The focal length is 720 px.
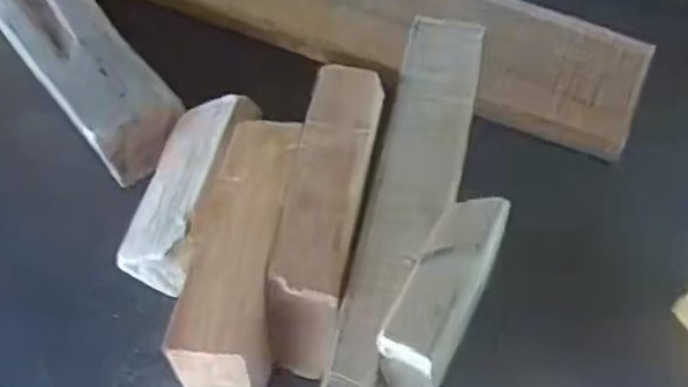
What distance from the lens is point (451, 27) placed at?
11.72 inches

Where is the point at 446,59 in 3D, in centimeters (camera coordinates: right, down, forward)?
(4.0, -5.3, 28.7)

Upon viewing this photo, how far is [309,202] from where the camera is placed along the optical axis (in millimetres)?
251

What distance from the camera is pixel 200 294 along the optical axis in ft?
0.768

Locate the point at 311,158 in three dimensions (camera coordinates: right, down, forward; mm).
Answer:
(-12, -13, 261)

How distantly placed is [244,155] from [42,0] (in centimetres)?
15.5

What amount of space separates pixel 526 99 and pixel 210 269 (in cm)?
17.3

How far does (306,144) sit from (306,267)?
0.049 metres

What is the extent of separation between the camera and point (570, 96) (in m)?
0.332

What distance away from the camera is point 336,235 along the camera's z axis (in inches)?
9.66

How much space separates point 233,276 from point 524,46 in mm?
187

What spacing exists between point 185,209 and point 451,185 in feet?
0.324

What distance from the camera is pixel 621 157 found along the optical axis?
12.58 inches

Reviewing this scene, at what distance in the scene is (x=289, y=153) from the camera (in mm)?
263

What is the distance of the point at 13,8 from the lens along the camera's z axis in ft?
1.121

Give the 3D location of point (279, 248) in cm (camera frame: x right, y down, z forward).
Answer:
(-2.2, 1.9, 24.2)

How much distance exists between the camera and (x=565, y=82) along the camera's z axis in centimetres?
33.5
